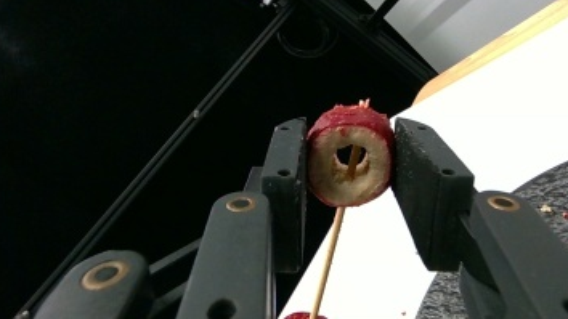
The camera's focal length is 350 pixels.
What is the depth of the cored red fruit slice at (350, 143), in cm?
11.3
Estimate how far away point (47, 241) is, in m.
1.022
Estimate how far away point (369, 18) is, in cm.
144.1
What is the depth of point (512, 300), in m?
0.051
